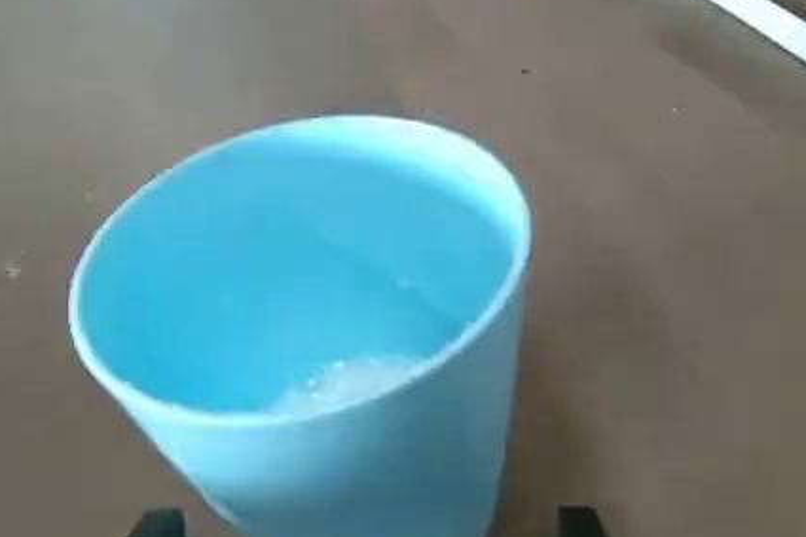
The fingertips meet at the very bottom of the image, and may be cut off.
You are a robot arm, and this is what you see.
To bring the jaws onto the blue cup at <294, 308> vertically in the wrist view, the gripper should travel 4.2 centimeters up.
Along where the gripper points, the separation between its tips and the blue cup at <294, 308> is 1.8 centimeters.
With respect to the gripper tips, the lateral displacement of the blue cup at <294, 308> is 2.0 centimeters to the left.
